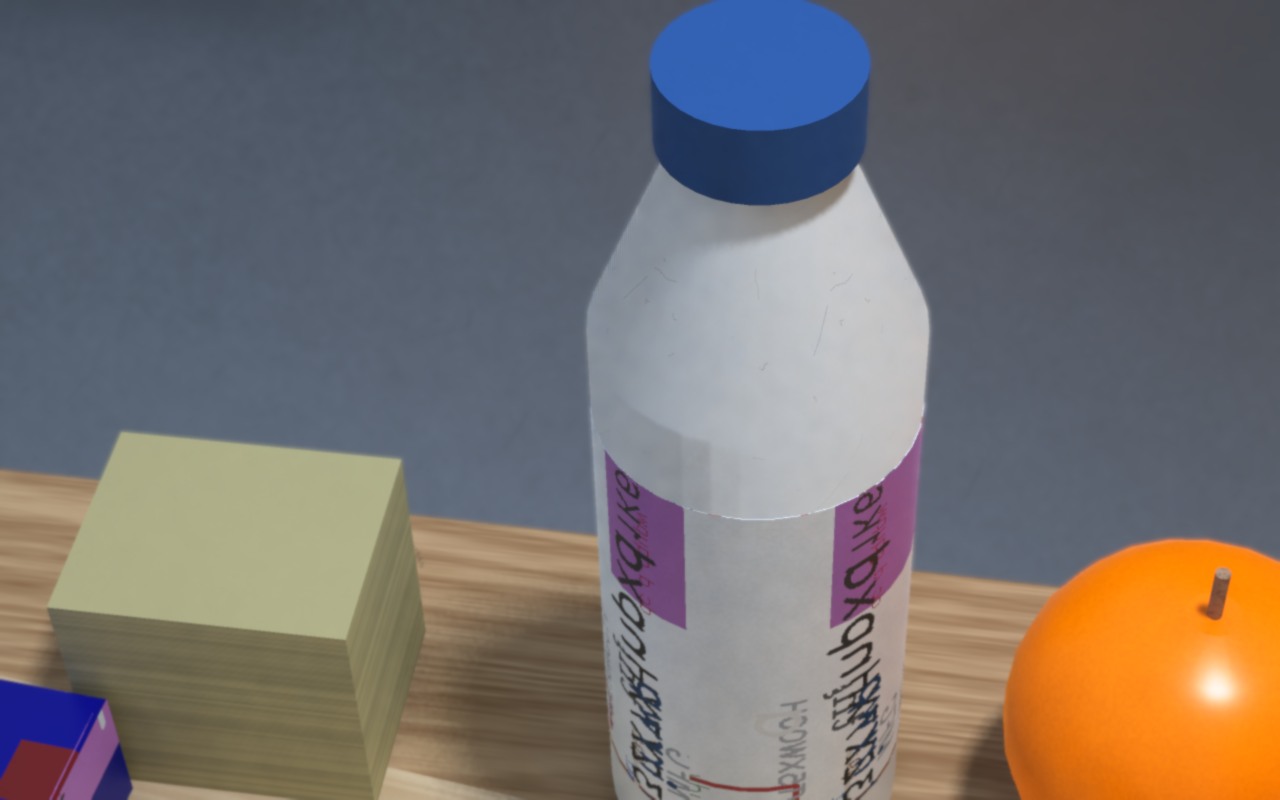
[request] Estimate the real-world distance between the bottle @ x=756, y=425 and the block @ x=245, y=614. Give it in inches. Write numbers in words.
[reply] Four inches
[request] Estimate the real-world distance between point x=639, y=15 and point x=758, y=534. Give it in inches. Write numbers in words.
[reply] Sixty-three inches
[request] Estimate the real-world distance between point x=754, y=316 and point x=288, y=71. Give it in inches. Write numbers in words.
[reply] Sixty-two inches
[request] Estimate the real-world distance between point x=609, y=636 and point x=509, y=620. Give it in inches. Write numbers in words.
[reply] Three inches
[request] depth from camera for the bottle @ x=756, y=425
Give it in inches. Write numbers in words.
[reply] Fourteen inches
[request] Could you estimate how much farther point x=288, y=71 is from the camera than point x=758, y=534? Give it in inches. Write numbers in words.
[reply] Sixty inches
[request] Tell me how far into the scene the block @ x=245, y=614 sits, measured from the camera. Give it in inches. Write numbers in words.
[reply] Sixteen inches
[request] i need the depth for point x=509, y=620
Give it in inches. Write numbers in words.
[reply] Nineteen inches
